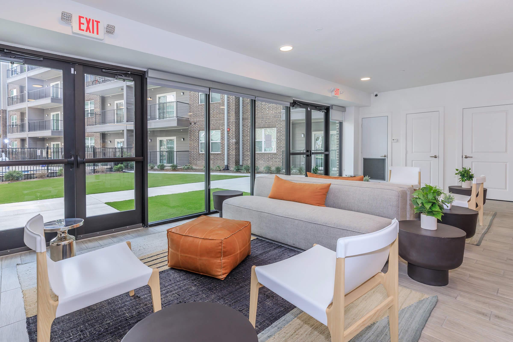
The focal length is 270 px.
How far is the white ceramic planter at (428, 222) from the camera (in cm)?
226.0
